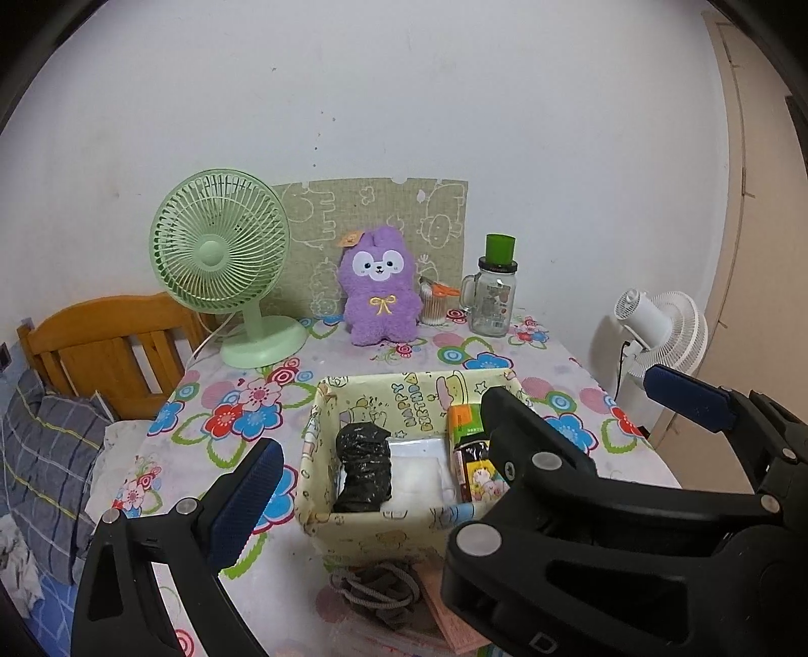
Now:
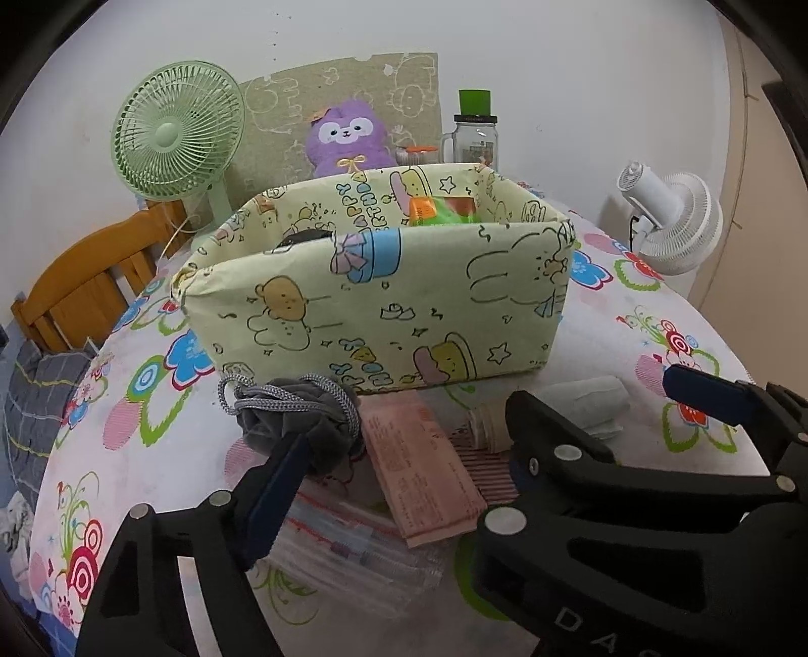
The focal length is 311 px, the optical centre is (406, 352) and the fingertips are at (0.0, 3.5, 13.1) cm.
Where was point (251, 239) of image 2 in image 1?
[325, 437]
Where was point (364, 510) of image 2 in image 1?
[424, 633]
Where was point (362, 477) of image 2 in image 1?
[420, 612]
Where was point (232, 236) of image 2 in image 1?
[316, 444]
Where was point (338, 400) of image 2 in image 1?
[410, 587]
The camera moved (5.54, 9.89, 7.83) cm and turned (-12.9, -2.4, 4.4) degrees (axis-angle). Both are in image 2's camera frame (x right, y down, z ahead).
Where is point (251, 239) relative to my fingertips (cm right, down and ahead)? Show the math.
Match in image 1: (325, 437)
Lens distortion: too large to triangulate
Depth by eye ≈ 19.7 cm
Right of the camera ≈ -11.4 cm
Down from the camera ≈ -8.3 cm
From the fingertips = (right, down, depth) − fingertips = (-11.4, -8.3, 19.7) − (0.0, 3.5, 13.1) = (-11.4, -11.8, 6.6) cm
Between the fingers? no
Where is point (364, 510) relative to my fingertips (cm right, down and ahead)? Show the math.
Match in image 1: (424, 633)
Lens distortion: too large to triangulate
Depth by eye ≈ 12.0 cm
Right of the camera ≈ -1.8 cm
Down from the camera ≈ 6.7 cm
From the fingertips = (right, down, depth) − fingertips = (-1.8, 6.7, 12.0) − (0.0, 3.5, 13.1) = (-1.8, 3.2, -1.1) cm
Between the fingers? no
